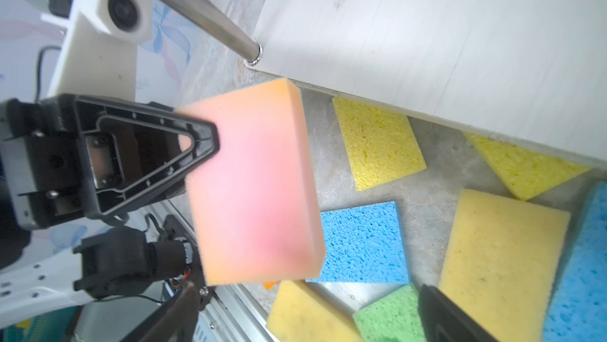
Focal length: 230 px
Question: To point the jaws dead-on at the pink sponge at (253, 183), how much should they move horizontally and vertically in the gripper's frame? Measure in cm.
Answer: Left 3.3 centimeters / up 2.5 centimeters

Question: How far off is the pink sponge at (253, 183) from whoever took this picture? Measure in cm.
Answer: Approximately 12.5 centimeters

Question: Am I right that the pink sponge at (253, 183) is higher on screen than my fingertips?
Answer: Yes

